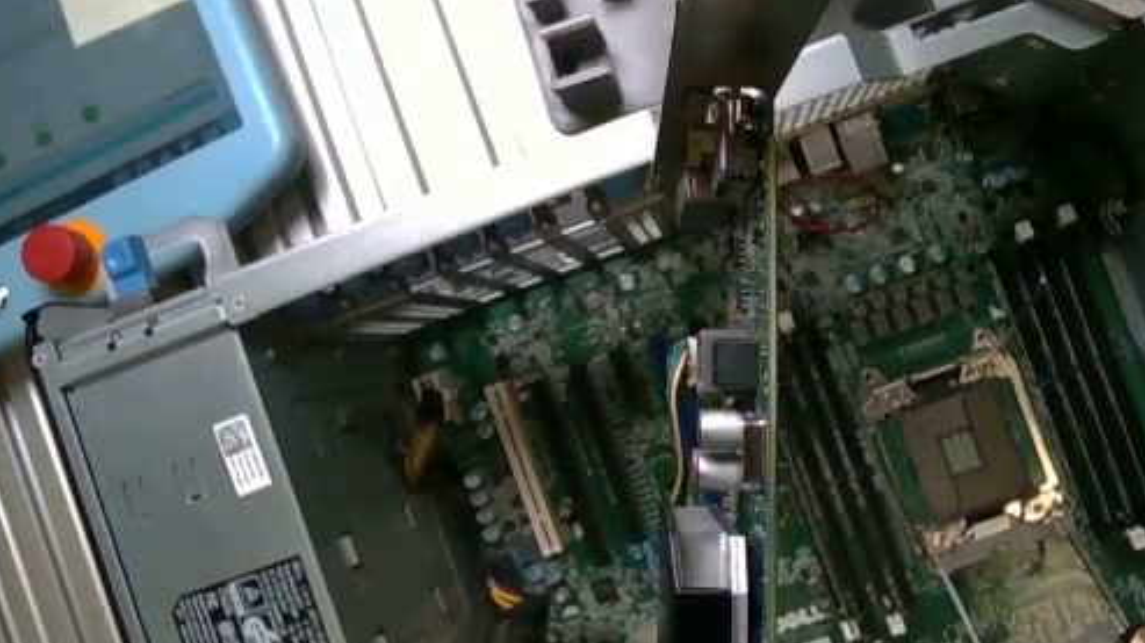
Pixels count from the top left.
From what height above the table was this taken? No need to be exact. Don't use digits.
forty-six centimetres
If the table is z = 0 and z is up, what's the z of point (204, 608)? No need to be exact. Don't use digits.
sixteen centimetres
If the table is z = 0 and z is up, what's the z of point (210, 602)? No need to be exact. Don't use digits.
sixteen centimetres
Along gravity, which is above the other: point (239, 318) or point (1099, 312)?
point (239, 318)
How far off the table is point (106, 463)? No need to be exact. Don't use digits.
sixteen centimetres
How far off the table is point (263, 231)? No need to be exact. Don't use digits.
zero centimetres
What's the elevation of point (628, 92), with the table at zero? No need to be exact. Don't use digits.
zero centimetres
